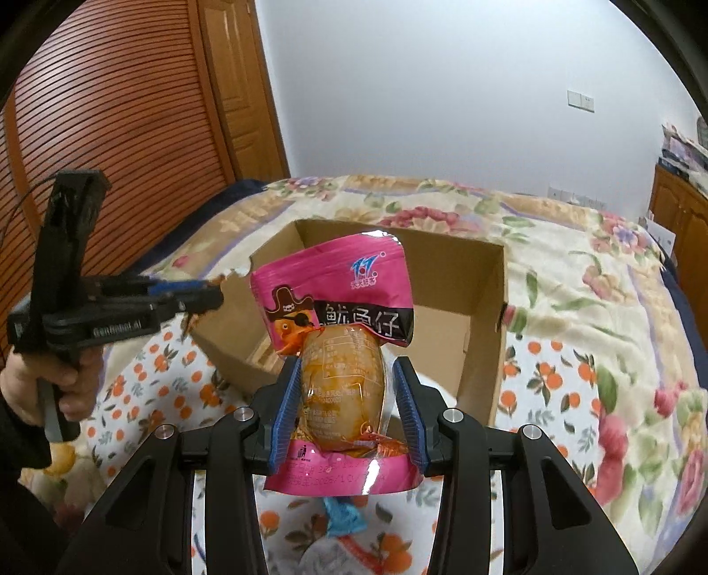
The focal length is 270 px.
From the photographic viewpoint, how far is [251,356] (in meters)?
0.34

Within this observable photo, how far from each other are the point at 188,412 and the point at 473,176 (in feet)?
5.55

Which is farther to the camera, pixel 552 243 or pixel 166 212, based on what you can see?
pixel 166 212

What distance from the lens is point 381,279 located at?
112mm

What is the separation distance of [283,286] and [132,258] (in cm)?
78.8

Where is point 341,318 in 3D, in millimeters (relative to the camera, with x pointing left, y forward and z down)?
(2, 124, 11)

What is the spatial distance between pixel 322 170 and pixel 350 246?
1.92 meters

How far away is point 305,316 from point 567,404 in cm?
32.7

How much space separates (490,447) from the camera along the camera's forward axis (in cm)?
6.3

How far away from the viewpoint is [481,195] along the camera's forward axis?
0.71m

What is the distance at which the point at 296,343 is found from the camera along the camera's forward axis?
0.13 metres

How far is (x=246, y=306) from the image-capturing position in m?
0.34

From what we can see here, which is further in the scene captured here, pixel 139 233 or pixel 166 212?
pixel 166 212

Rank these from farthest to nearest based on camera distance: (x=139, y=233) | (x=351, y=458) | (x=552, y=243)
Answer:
1. (x=139, y=233)
2. (x=552, y=243)
3. (x=351, y=458)

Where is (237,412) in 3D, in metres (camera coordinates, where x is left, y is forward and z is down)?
(0.035, 0.077, 0.038)

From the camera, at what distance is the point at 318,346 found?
10.7 centimetres

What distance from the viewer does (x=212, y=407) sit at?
30.7 cm
